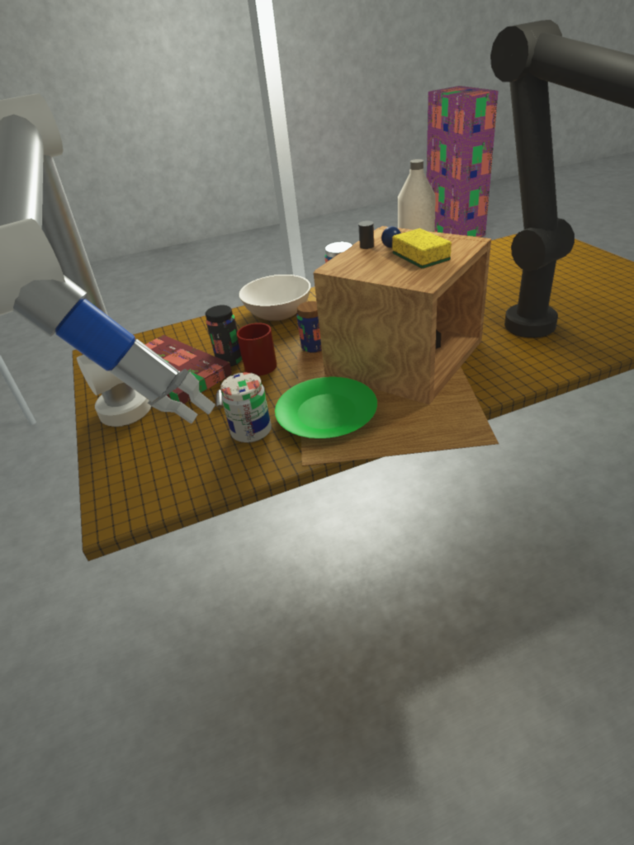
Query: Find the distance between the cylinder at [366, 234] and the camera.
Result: 105 centimetres
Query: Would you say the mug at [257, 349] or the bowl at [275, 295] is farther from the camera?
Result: the bowl
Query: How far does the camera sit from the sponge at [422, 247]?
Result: 95 centimetres
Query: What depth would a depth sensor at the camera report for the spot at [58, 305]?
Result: 55 centimetres
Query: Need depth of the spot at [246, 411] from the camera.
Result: 94 centimetres
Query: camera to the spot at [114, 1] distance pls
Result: 309 centimetres
